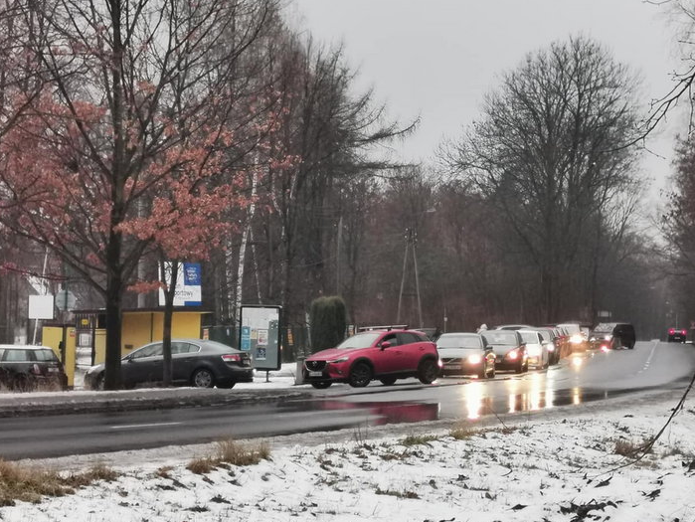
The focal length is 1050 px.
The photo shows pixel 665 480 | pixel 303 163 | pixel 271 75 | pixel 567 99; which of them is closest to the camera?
pixel 665 480

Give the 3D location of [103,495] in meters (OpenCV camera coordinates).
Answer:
(-2.00, 1.93, 8.60)

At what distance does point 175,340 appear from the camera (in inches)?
1126

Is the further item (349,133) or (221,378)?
(349,133)

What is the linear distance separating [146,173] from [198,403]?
23.6ft

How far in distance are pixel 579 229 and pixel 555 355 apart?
66.9 ft

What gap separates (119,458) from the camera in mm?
11581

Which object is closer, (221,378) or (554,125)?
(221,378)

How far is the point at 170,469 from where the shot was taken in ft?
33.1

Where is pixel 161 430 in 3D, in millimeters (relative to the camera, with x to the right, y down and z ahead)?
(-2820, 2564, 15882)

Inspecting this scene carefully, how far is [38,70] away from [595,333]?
56.1 m

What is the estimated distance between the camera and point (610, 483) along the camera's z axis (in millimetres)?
10406

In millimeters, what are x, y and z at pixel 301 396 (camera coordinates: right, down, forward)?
(-1104, 3264, 25293)

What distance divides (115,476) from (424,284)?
66.6 metres

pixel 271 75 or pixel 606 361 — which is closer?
pixel 271 75

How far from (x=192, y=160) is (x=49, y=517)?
55.8 feet

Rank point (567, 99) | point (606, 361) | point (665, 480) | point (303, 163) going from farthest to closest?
point (567, 99) → point (606, 361) → point (303, 163) → point (665, 480)

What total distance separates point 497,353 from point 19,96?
2224 centimetres

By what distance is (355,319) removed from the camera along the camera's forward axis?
67.0 m

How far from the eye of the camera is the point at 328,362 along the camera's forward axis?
28.6 m

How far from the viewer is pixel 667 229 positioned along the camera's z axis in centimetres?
5953

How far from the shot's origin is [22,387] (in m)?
28.5

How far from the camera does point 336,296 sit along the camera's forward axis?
40.7 metres
